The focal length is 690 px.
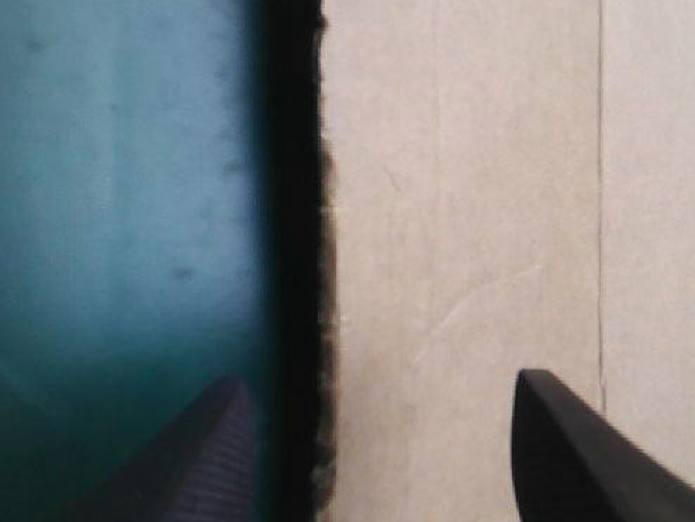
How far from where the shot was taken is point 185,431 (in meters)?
0.097

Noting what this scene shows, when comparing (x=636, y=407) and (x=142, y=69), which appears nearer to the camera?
(x=142, y=69)

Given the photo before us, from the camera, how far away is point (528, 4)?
18.5 centimetres

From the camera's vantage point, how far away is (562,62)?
0.633 ft

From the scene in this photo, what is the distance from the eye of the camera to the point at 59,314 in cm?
12.9

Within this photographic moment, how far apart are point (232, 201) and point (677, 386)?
166mm

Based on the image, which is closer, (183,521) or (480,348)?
(183,521)

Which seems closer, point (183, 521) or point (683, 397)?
point (183, 521)

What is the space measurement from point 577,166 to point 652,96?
0.130ft

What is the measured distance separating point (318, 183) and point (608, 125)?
0.101 meters

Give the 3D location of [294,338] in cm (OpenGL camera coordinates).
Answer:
(-1.2, -1.7, -15.4)

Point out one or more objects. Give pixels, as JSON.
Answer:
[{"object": "box", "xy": [467, 220]}]

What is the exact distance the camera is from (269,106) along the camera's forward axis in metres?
0.147

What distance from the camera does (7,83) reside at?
12.2 centimetres

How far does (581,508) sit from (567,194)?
0.418 feet

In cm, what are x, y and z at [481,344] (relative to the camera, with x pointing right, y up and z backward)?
(3.6, -2.2, -18.5)

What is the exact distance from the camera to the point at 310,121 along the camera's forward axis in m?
0.152

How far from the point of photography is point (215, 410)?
0.335 feet
